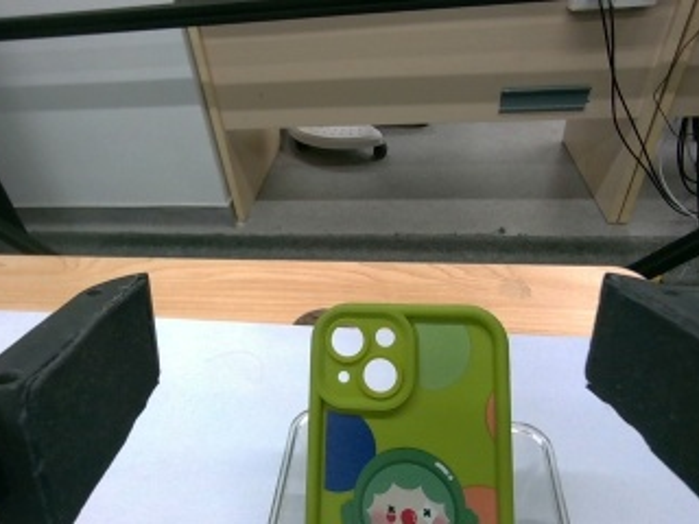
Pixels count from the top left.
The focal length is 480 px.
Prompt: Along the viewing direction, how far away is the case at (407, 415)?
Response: Roughly 7.1 in.

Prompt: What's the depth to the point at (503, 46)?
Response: 45.9 in from the camera.

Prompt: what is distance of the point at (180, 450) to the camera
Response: About 10.5 in.

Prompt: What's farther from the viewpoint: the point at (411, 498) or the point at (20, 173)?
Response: The point at (20, 173) is more distant.

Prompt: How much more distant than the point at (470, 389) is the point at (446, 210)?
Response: It's 54.7 in farther away.

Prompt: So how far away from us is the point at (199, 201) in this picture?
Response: The point at (199, 201) sits about 61.0 in away.

